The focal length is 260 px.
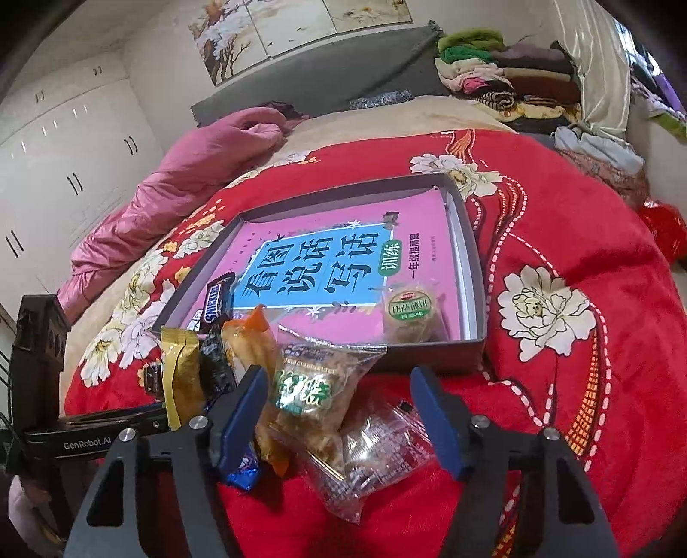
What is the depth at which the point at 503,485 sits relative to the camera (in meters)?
0.043

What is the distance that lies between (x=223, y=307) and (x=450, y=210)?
0.242m

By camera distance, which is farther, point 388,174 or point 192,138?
point 192,138

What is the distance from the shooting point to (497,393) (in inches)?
4.60

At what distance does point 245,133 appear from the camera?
724 millimetres

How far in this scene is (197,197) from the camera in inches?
27.46

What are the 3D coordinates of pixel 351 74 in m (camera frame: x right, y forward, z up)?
(0.075, 1.380, 1.638)

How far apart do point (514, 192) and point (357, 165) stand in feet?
0.975

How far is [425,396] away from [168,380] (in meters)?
0.161

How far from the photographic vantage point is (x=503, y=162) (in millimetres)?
303

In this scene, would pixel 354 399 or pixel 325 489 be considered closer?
pixel 325 489

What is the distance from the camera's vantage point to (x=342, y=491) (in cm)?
9.8

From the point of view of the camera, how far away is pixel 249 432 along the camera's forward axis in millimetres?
83

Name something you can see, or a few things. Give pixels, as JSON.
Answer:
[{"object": "clear biscuit packet", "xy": [318, 386]}]

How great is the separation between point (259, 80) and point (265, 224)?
209.6 centimetres

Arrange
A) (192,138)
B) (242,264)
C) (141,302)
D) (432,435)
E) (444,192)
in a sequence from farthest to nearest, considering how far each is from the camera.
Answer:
(192,138) → (141,302) → (242,264) → (444,192) → (432,435)

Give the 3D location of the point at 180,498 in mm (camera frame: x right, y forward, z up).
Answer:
(-38, 40, -47)

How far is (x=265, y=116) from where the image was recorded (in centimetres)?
107.9
